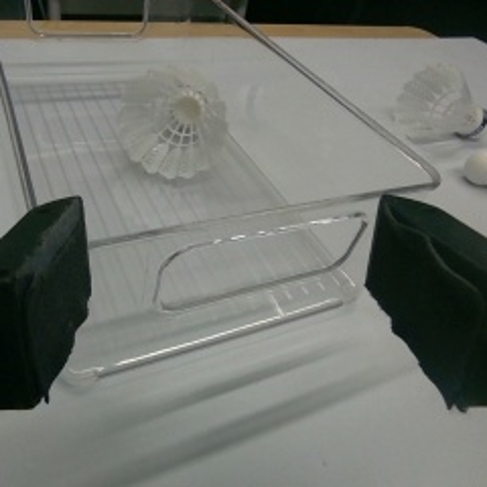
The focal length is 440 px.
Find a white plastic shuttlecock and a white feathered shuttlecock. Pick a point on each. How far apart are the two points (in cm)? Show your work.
White plastic shuttlecock: pixel (173, 110), depth ≈ 28.5 cm
White feathered shuttlecock: pixel (439, 114), depth ≈ 37.9 cm
Difference in the image plane ≈ 22.6 cm
Depth difference = 37.9 - 28.5 = 9.4 cm
Distance = √(difference in the image plane² + depth difference²) = √(22.6² + 9.4²) = 24.5 cm
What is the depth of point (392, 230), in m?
0.093
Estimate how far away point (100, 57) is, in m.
0.391
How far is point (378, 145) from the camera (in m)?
0.200
